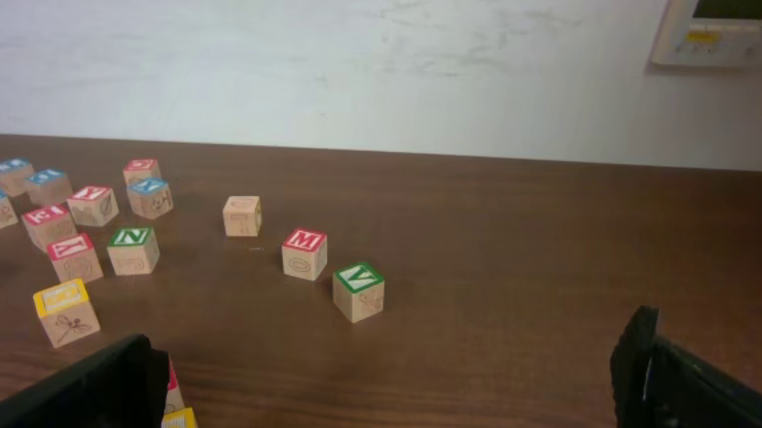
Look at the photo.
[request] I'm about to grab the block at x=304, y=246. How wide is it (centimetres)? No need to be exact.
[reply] 4 cm
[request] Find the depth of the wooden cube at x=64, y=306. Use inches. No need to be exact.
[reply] 12 in
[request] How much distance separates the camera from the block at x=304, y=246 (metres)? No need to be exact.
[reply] 0.37 m
